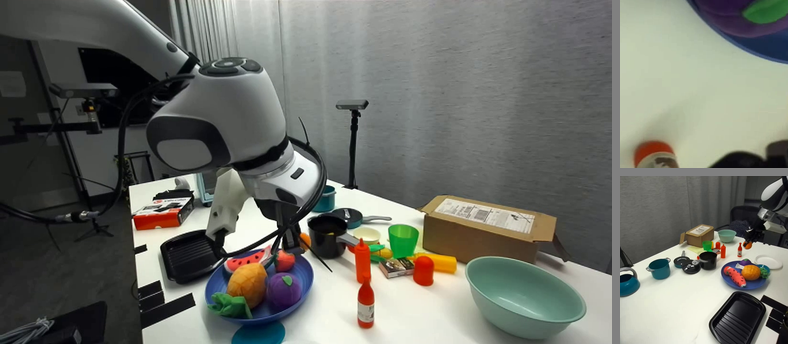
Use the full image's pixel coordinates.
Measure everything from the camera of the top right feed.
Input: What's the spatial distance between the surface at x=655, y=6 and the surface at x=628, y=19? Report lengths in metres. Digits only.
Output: 0.020
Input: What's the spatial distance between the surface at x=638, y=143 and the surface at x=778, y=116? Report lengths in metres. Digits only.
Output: 0.120
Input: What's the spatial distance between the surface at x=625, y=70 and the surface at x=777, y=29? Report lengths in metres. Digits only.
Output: 0.118
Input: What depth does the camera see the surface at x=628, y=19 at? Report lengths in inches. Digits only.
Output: 10.9
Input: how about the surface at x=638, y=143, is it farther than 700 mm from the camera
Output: no
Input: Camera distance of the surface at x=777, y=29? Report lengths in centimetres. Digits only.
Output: 23.1
